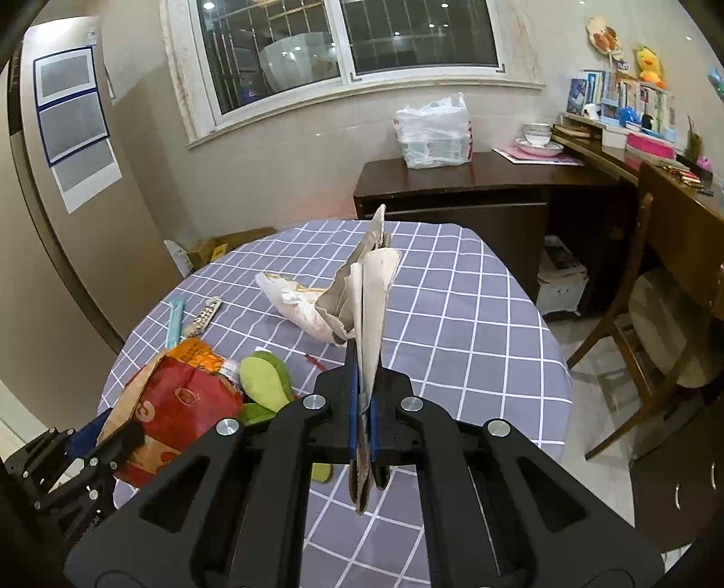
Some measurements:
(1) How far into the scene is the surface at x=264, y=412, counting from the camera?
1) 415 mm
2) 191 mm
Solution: 2
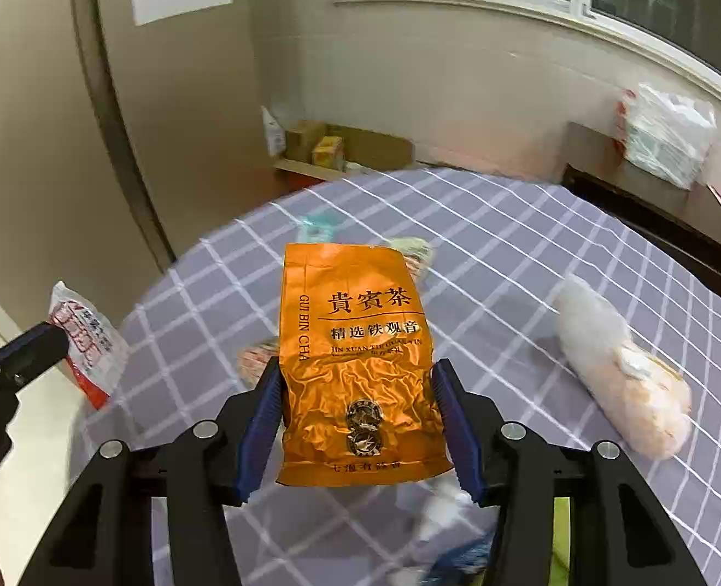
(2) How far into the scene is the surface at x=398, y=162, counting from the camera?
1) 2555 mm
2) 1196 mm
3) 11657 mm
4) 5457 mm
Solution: 2
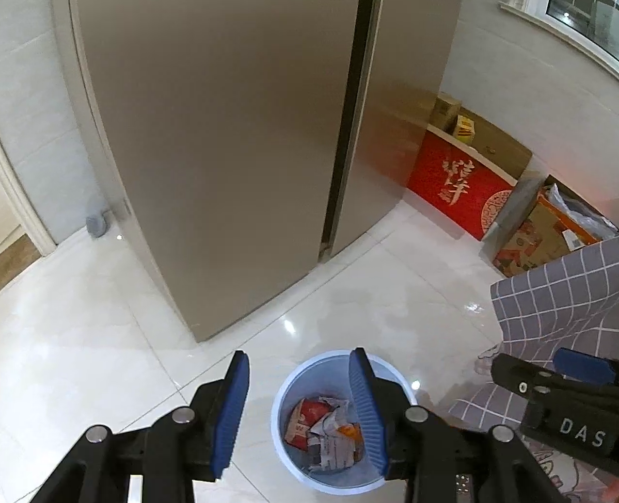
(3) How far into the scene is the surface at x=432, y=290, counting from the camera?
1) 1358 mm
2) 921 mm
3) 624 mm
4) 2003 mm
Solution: 2
